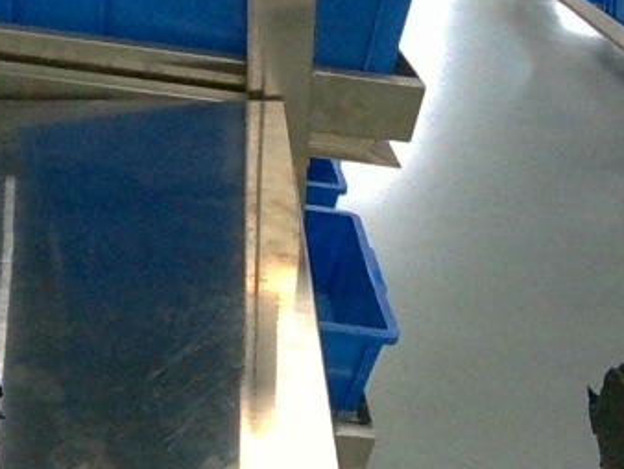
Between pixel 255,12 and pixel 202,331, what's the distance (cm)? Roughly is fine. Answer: 38 cm.
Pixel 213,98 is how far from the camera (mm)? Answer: 749 mm.
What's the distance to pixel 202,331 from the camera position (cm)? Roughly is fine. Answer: 43 cm.
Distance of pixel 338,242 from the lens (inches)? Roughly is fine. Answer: 54 in.
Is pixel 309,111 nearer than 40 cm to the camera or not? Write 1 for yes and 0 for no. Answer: 0
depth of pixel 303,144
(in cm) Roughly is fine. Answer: 78 cm.
